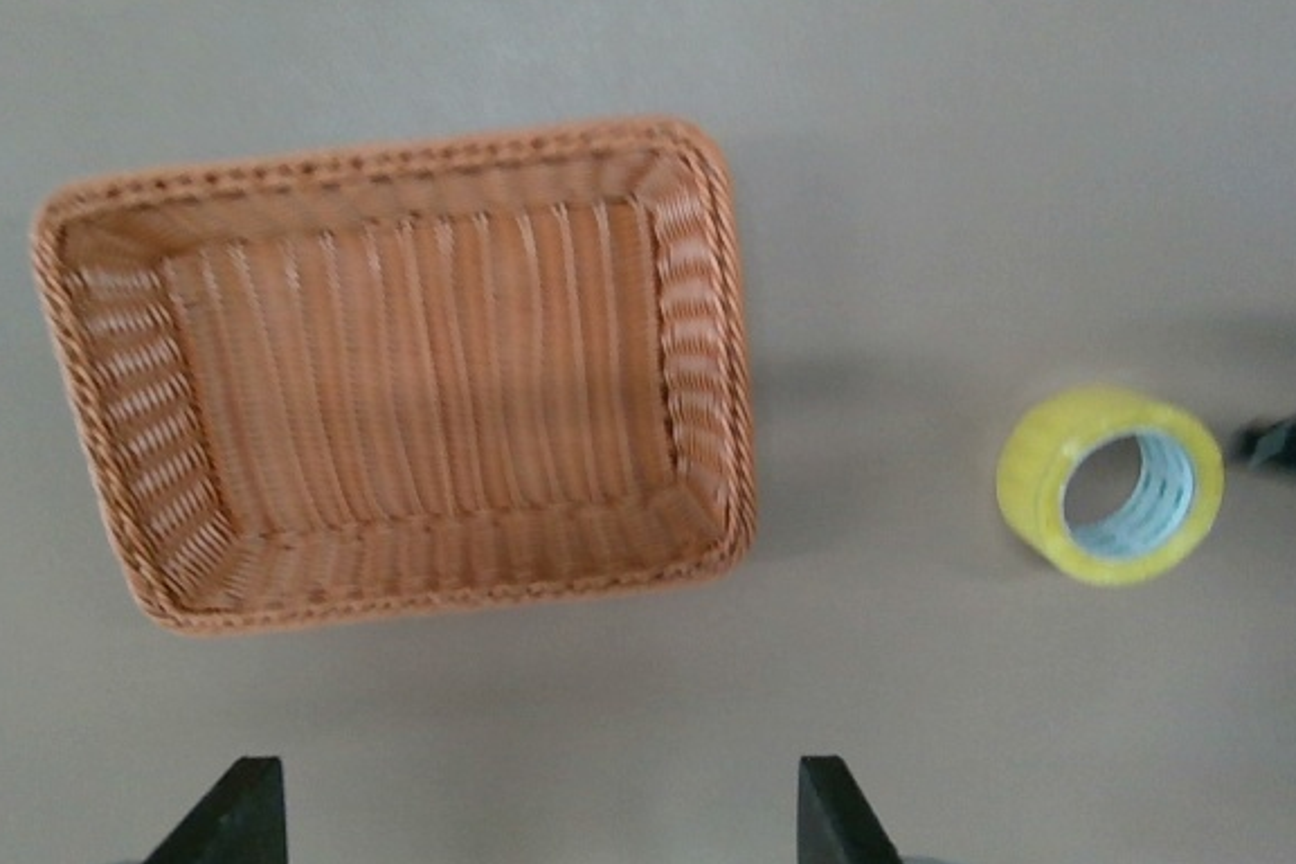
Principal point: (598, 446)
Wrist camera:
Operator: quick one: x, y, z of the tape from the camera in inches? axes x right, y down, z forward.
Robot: [12.9, 2.1, 20.3]
